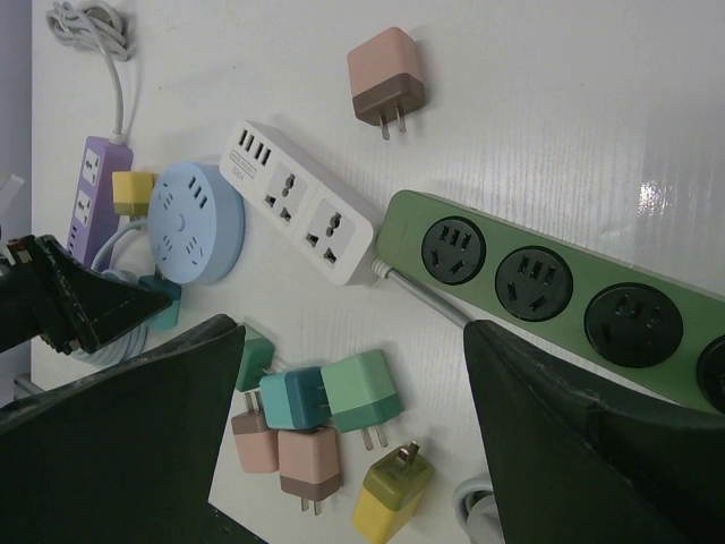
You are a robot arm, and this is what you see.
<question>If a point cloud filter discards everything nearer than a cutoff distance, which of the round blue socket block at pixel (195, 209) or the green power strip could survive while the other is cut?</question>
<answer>The round blue socket block</answer>
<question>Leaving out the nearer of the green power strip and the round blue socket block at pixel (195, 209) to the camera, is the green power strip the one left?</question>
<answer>No</answer>
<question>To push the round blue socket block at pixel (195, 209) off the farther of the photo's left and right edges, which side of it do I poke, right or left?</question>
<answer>Left</answer>
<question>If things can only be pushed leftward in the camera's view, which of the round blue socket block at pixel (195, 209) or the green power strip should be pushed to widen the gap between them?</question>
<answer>The round blue socket block</answer>
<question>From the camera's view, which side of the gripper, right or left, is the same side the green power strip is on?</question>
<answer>Right</answer>
